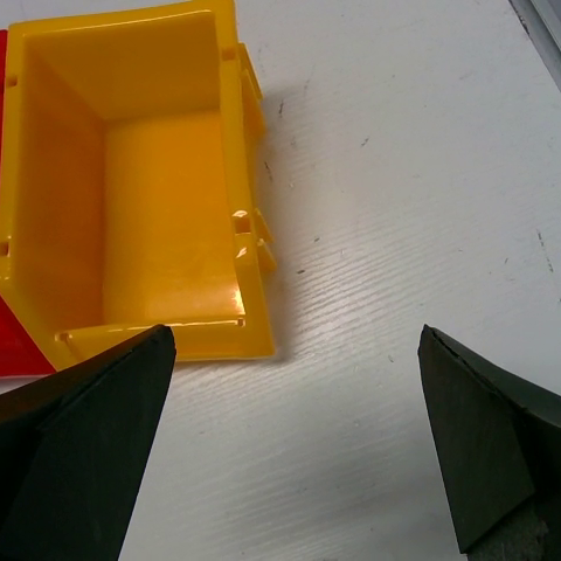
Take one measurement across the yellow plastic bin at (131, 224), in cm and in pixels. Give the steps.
Physical span ≈ 12.2 cm
Edge pixels: (0, 192), (253, 176)
Span in the image = √((253 - 0)² + (192 - 176)²) = 254 px
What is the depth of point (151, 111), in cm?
29.7
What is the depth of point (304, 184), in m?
0.288
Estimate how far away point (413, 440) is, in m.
0.252
